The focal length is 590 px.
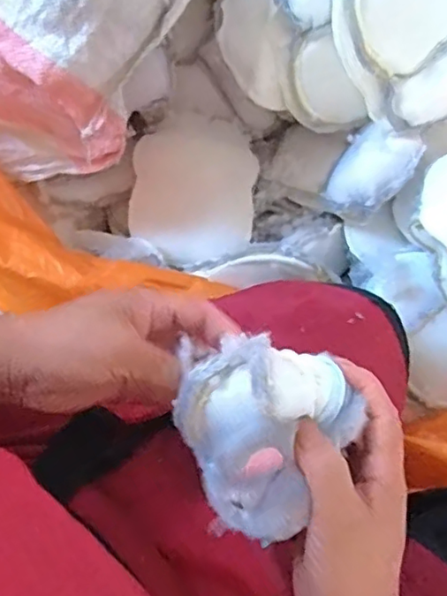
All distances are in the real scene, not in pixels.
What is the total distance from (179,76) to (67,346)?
0.46 m

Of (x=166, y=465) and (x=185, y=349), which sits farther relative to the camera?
(x=166, y=465)

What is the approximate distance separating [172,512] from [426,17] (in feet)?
1.63

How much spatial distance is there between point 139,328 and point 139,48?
0.30 metres

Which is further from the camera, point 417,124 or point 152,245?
point 152,245

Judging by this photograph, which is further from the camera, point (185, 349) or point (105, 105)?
point (105, 105)

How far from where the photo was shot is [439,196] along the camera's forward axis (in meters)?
0.58

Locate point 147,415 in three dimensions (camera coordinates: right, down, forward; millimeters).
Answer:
(-55, 84, 422)

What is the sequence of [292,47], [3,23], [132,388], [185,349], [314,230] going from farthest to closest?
[314,230]
[292,47]
[3,23]
[132,388]
[185,349]

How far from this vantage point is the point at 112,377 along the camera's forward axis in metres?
0.34

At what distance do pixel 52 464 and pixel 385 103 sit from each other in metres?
0.45

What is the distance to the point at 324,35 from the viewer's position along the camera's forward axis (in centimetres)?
56.3

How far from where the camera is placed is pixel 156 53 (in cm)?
60.2

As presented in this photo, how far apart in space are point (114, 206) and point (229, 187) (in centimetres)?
14.4

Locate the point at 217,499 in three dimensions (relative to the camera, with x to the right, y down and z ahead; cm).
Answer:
(-0.3, 11.3, 33.0)

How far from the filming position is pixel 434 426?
605mm

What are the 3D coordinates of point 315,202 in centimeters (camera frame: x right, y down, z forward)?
(10.6, -10.9, 67.3)

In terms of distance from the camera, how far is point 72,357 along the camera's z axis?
0.33 meters

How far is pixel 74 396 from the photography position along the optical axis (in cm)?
34.8

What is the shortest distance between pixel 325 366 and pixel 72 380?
14.8 cm

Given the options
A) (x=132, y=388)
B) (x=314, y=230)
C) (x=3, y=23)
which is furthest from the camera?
(x=314, y=230)

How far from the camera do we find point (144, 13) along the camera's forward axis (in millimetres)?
509

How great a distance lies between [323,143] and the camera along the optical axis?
0.66 metres
